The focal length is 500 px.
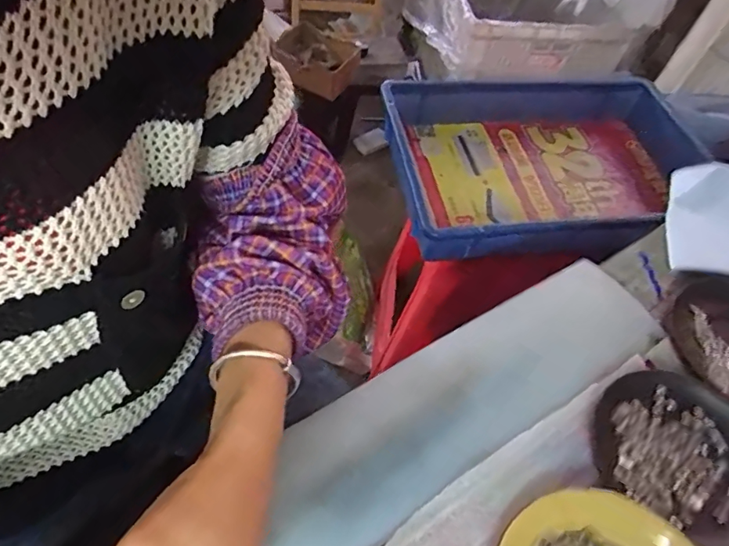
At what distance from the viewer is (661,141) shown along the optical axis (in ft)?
2.512

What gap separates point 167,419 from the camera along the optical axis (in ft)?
1.282

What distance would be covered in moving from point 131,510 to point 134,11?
34.8 cm

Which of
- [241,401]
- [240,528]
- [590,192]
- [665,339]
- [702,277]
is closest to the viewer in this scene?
[240,528]

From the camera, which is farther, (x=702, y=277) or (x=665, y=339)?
(x=702, y=277)

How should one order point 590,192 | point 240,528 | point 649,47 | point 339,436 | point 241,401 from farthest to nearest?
point 649,47
point 590,192
point 339,436
point 241,401
point 240,528

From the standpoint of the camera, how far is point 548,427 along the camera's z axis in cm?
35.7

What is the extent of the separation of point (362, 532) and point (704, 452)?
24.2 centimetres

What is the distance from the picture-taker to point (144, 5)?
0.190m

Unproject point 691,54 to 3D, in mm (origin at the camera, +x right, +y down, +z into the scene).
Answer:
(783, -526, 1240)

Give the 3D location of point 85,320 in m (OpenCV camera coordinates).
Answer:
(-0.143, 0.024, 0.249)

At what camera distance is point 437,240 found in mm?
573

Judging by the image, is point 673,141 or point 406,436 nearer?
point 406,436

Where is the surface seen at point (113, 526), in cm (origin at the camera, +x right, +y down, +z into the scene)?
(-18.9, 19.2, 36.7)

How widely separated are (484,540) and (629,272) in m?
0.272

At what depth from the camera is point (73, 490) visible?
0.369 meters

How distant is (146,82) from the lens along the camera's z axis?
0.707 feet

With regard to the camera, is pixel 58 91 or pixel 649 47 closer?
pixel 58 91

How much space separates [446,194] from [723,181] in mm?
308

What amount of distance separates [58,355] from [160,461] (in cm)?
16.4

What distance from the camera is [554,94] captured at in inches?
31.74

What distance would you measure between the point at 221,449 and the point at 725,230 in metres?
0.485

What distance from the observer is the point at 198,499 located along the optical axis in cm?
20.9
